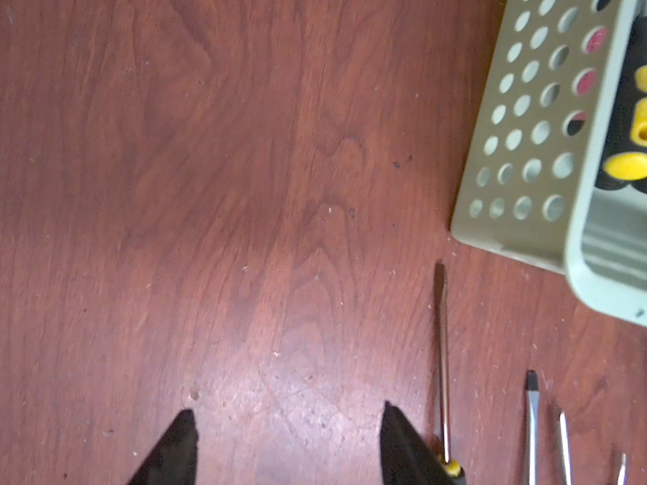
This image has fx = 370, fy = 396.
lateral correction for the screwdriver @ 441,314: right
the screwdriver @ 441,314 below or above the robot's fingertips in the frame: above
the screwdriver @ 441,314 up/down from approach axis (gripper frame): 5.0 centimetres down
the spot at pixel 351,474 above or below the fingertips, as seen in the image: below
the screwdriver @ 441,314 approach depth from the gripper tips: 9.0 centimetres
